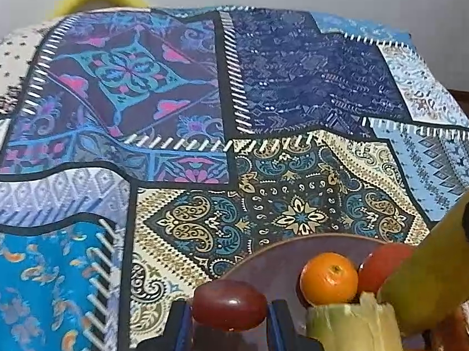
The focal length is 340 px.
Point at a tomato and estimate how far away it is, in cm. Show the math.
Pixel: (230, 305)
Endpoints: (191, 305), (267, 305)
Apparent size = 267 - 191 = 76 px
Real size ≈ 2.6 cm
Depth = focal length * real size / apparent size = 340 * 2.6 / 76 = 11.6 cm
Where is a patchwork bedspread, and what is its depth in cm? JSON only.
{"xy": [109, 158], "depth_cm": 22.6}
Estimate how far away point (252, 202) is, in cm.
24.8
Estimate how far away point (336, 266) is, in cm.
18.4
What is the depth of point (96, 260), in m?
0.181
